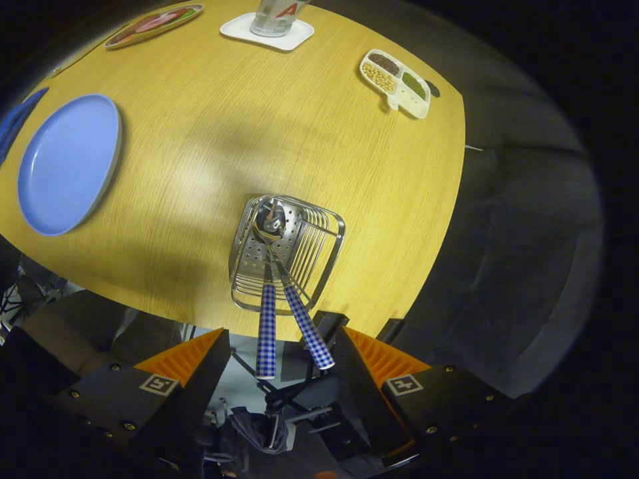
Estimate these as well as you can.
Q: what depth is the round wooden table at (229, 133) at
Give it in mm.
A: About 207 mm.
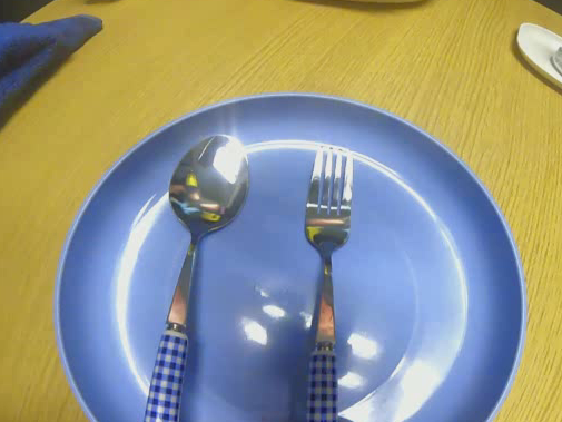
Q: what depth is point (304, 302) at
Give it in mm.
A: About 151 mm.
